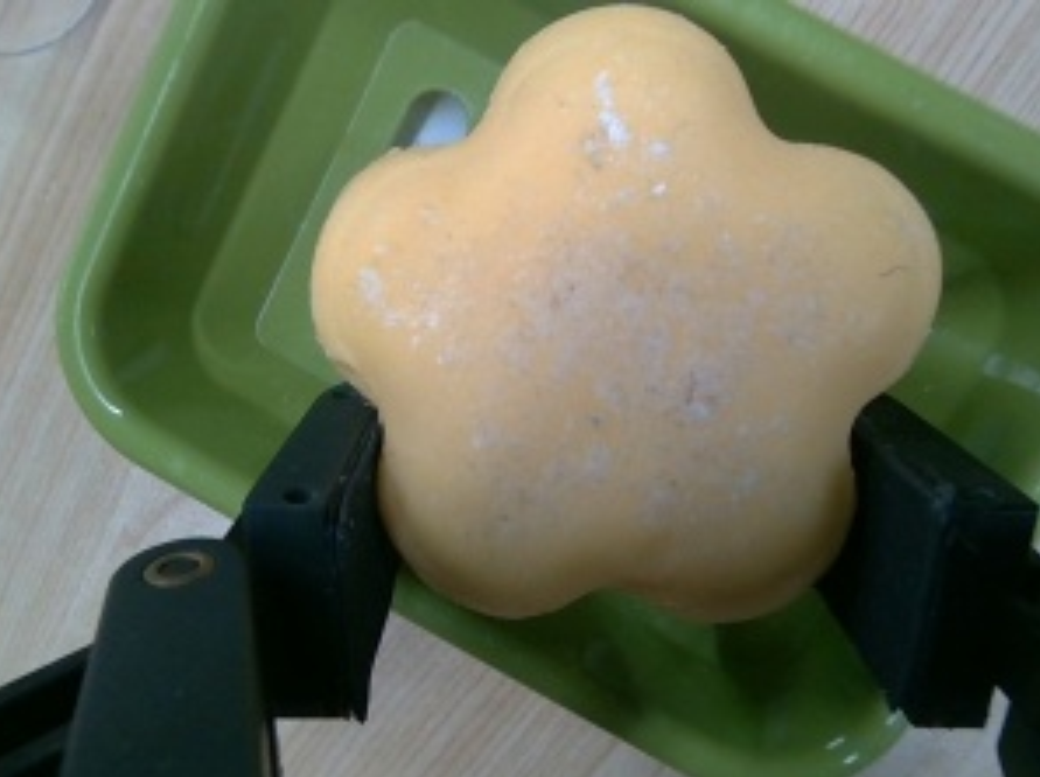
Teleop here, how wide is the flower-shaped soap so I can set the jaws, in centimetres? A rough figure will do.
Answer:
6 cm.
What is the distance between the green dish at (x=288, y=82) and the flower-shaped soap at (x=628, y=281), measured point to point, in centimetres? A rough figure will do.
Answer:
7 cm.
What distance separates the flower-shaped soap from the camera, in centimetres? A rough figure will do.
Answer:
7 cm.
